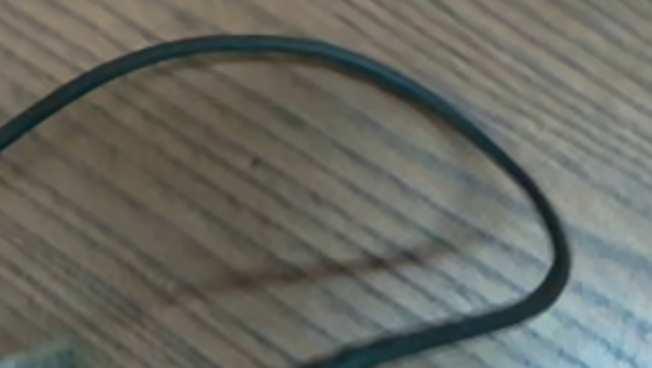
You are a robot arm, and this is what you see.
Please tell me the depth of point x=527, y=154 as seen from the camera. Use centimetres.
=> 18.2 cm.
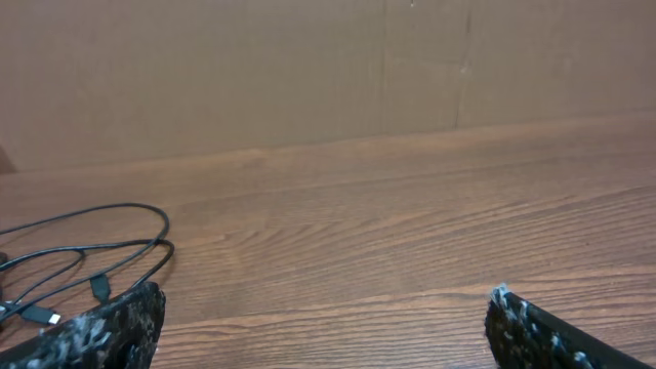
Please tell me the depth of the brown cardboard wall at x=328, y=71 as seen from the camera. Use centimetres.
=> 56.6 cm.
